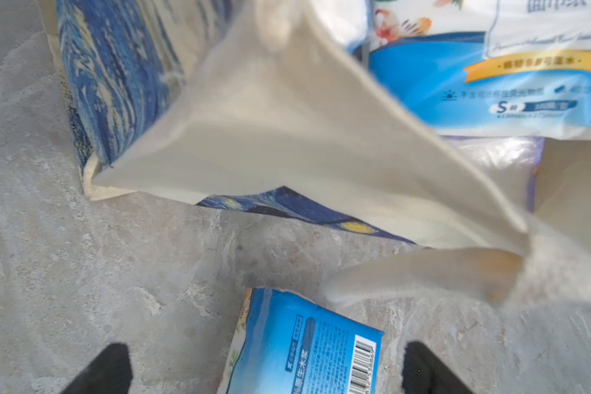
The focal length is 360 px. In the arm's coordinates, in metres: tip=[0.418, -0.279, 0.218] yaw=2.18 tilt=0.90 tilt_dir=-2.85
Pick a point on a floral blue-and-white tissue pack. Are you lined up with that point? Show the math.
Floral blue-and-white tissue pack: at (538, 12)
Spot straight below the gripper: (172, 321)
Error right in the picture ≈ 0.090 m
Error up in the picture ≈ 0.103 m
Picture right, in the arm's axes = (cos(yaw), sin(yaw)) = (cos(2.18), sin(2.18)) = (-0.572, 0.820)
Picture up, in the arm's axes = (-sin(yaw), cos(yaw)) = (-0.820, -0.572)
Move = error right × picture right + error up × picture up = 0.090 × (-0.572, 0.820) + 0.103 × (-0.820, -0.572) = (-0.136, 0.015) m
Goal = tip + move = (0.418, -0.279) + (-0.136, 0.015) = (0.282, -0.264) m
Distance to move = √((-0.136)² + 0.015²) = 0.137 m
Lined up (within 0.02 m)? 0.137 ≥ 0.02, so no
